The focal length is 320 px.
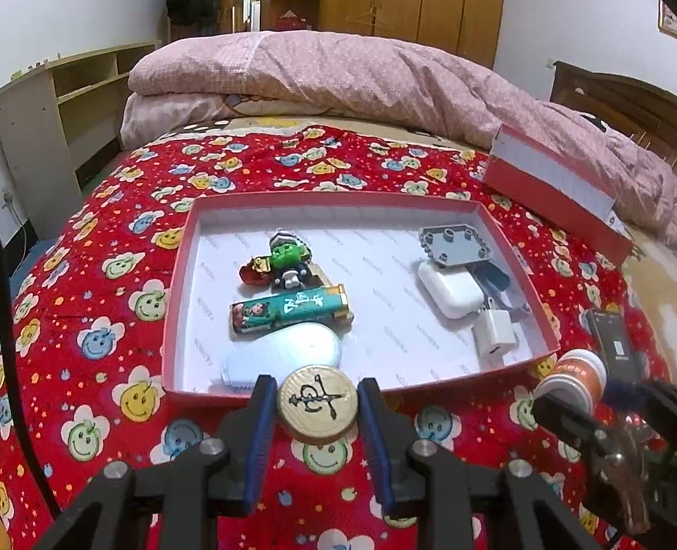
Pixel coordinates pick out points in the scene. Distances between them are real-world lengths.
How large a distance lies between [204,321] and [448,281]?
18.5 cm

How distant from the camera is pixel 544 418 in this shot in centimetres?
14.4

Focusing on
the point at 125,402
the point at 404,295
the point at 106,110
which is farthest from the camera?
the point at 106,110

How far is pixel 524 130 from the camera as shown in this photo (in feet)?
2.10

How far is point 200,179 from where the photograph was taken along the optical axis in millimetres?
374

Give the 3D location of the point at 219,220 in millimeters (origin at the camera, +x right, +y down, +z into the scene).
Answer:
(-105, -50, 270)

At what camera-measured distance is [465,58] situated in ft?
7.66

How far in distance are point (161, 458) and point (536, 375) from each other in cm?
28.6

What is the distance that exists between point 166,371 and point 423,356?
0.558ft

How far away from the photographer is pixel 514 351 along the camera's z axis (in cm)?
23.5

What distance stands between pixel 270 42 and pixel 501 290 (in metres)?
0.78

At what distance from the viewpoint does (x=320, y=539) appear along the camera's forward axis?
135mm

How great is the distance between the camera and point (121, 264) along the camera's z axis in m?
0.23

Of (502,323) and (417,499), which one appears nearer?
(417,499)

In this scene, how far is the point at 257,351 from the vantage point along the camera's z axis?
0.19m

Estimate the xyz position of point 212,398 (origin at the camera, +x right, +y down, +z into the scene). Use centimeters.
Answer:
(-6.6, 6.4, 15.1)

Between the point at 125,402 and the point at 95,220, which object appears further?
the point at 95,220

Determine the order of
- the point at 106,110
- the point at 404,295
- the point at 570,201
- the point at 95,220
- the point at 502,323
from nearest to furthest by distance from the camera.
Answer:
the point at 502,323 < the point at 404,295 < the point at 95,220 < the point at 570,201 < the point at 106,110

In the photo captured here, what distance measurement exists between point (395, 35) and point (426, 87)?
7.358 feet

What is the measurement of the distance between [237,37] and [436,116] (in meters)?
0.56

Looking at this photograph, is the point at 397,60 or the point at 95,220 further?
the point at 397,60

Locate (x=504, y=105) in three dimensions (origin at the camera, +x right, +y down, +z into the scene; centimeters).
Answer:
(42.7, -43.7, 66.0)

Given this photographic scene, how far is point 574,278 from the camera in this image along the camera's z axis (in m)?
0.32
